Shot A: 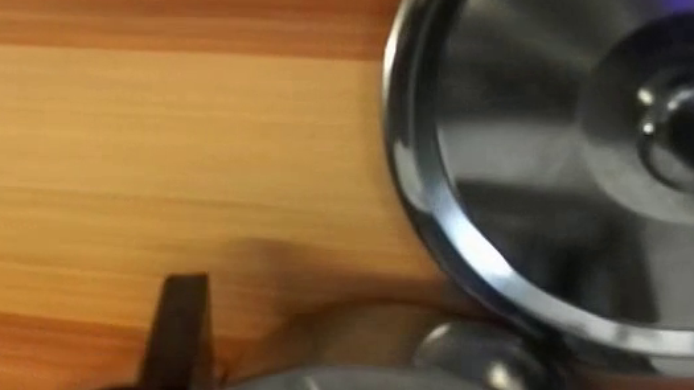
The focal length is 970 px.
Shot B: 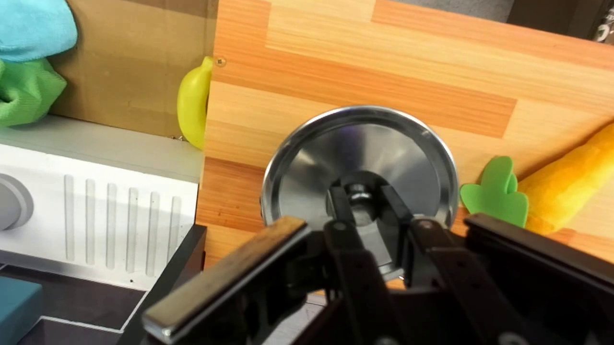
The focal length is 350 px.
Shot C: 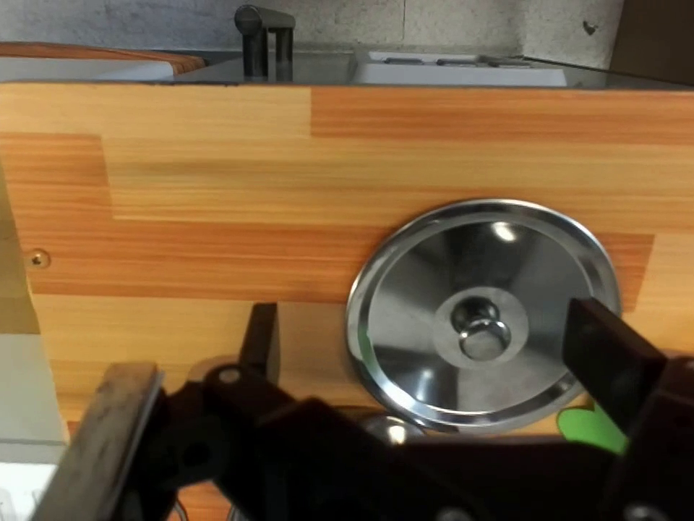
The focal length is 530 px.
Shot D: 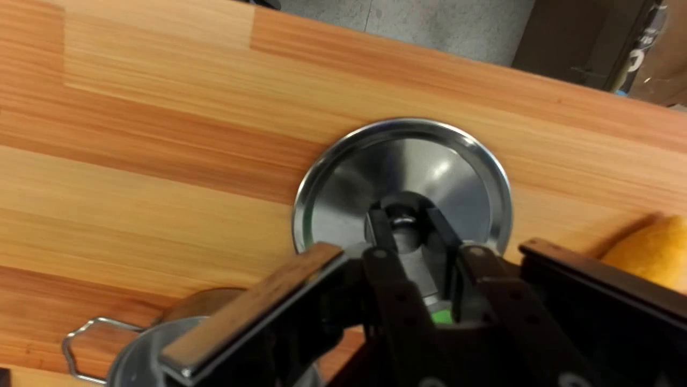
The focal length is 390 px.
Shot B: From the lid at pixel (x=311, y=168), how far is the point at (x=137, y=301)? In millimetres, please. Roughly 241 millimeters
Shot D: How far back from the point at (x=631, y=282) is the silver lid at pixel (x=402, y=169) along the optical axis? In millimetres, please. Roughly 63 millimeters
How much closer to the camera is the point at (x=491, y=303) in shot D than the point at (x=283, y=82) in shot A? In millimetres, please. 75 millimeters
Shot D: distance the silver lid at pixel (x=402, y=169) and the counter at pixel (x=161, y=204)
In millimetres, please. Roughly 108 millimeters
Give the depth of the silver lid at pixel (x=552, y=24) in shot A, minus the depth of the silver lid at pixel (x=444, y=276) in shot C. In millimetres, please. -36 millimeters
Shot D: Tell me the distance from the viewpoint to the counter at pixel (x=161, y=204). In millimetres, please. Roughly 175 millimeters
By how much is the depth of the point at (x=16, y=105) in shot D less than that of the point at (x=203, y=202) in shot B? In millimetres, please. 135 millimeters
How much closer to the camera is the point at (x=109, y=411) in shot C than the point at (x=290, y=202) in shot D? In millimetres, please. 76 millimeters
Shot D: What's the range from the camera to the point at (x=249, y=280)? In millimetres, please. Roughly 189 millimeters
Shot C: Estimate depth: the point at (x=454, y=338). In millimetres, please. Roughly 200 millimeters
